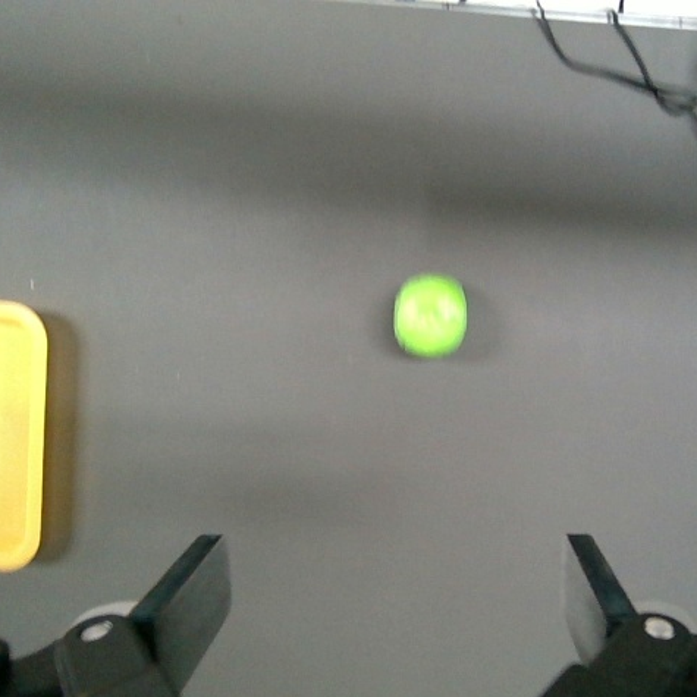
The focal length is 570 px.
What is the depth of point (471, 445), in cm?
57.2
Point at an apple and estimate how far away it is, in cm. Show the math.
Location: (430, 316)
Opposite edges: (429, 273), (429, 358)
Size in pixels = 358 − 273 = 85 px
Real size ≈ 7.5 cm
Depth = focal length × real size ÷ size in pixels = 570 × 7.5 ÷ 85 = 50.3 cm
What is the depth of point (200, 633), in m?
0.132
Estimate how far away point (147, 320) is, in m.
0.569
